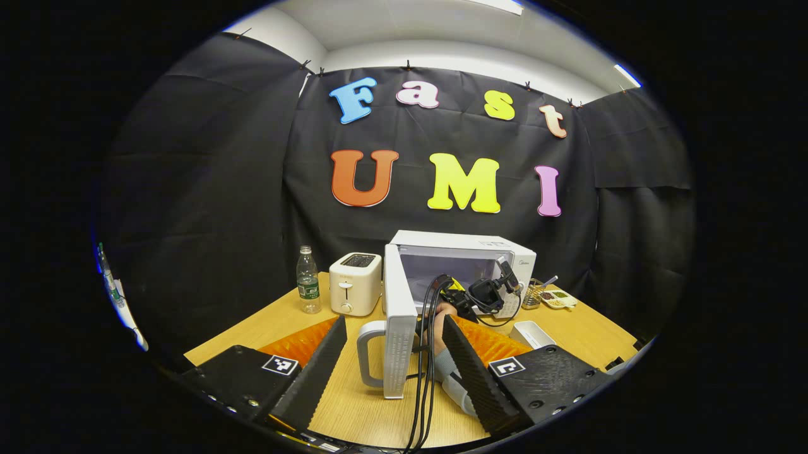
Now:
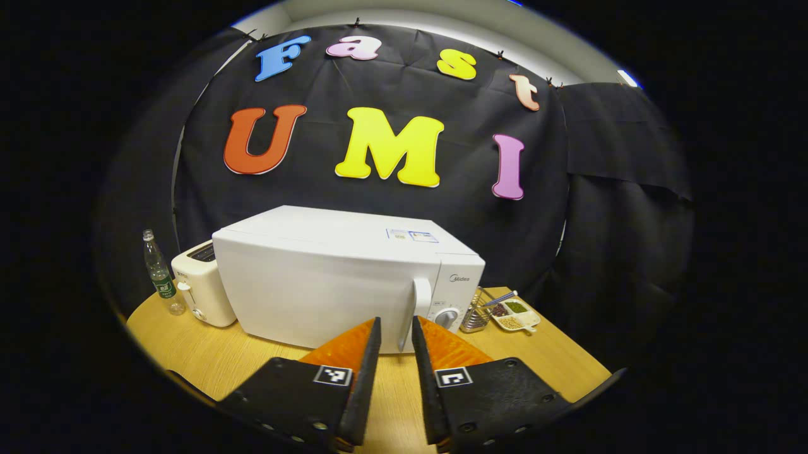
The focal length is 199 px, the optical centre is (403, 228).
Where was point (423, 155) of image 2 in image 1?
[487, 189]
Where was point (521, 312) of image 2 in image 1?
[563, 297]
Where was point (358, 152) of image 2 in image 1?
[442, 190]
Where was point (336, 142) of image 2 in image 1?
[424, 182]
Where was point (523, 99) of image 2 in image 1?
[553, 129]
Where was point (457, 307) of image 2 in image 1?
[524, 282]
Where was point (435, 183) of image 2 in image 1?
[498, 209]
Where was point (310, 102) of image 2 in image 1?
[399, 148]
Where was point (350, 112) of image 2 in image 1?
[431, 158]
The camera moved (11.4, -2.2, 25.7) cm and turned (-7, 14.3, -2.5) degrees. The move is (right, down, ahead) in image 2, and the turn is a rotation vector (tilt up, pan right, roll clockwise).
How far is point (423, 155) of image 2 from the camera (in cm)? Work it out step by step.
Same point in image 1: (487, 189)
Lens distortion: too large to triangulate
Depth ≈ 61.5 cm
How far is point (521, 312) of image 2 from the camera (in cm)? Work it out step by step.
Same point in image 1: (563, 297)
Lens distortion: too large to triangulate
Depth ≈ 45.4 cm
